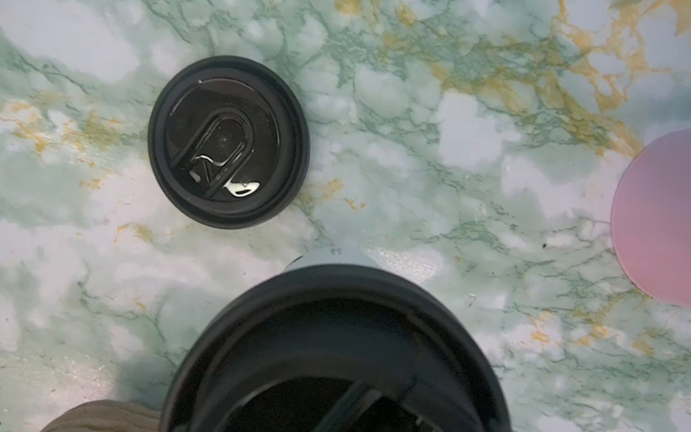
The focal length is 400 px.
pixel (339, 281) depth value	9.2 centimetres
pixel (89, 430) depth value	16.9 centimetres
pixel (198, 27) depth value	22.7 centimetres
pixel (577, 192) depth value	26.6 centimetres
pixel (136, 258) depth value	22.9 centimetres
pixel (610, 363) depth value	27.6 centimetres
